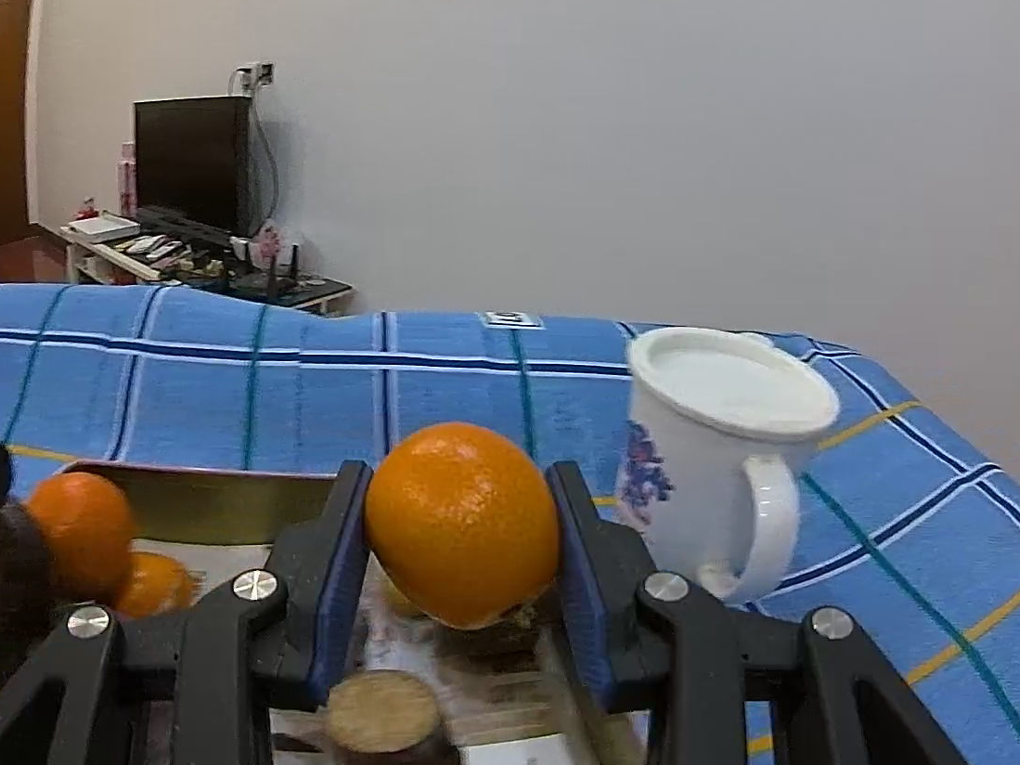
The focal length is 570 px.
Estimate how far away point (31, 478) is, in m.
0.240
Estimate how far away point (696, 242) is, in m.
1.071
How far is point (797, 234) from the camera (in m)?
0.944
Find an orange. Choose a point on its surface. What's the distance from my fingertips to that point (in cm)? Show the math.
Where the fingertips would meet: pixel (460, 488), depth ≈ 12.9 cm
Orange: pixel (460, 521), depth ≈ 9.1 cm
Ahead = object depth − fingertip depth = 9.1 − 12.9 = -3.8 cm
Right of the fingertips ≈ 0.0 cm
Down from the fingertips ≈ -0.5 cm
Total distance = √(ahead² + right² + down²) = √((-3.8)² + 0.0² + (-0.5)²) = 3.8 cm
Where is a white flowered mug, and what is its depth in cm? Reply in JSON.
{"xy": [718, 462], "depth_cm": 19.9}
